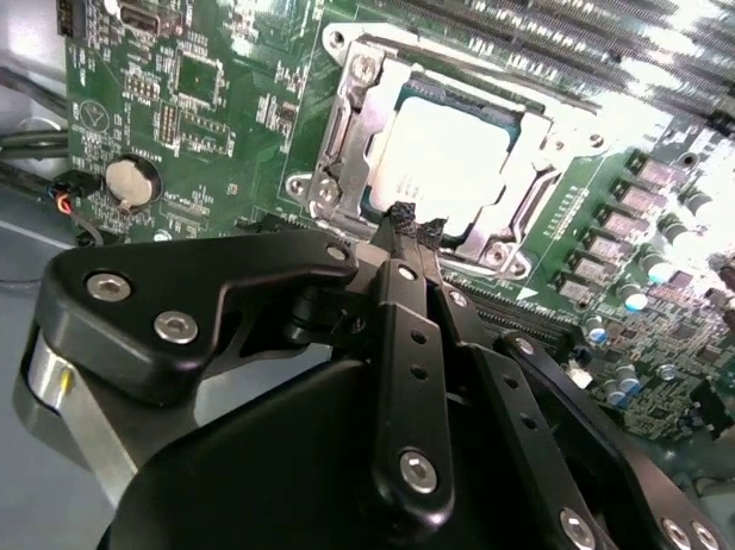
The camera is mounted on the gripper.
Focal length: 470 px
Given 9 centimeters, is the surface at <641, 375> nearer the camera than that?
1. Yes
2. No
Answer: 2.
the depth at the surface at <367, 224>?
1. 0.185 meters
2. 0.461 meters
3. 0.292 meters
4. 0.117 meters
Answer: 1.
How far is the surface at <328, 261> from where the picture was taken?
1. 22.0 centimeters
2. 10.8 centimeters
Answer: 2.
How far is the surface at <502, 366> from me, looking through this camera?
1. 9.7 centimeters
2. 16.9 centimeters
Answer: 1.
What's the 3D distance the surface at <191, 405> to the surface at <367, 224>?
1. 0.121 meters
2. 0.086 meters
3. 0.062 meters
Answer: 1.
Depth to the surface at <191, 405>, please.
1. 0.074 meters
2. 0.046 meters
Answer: 1.
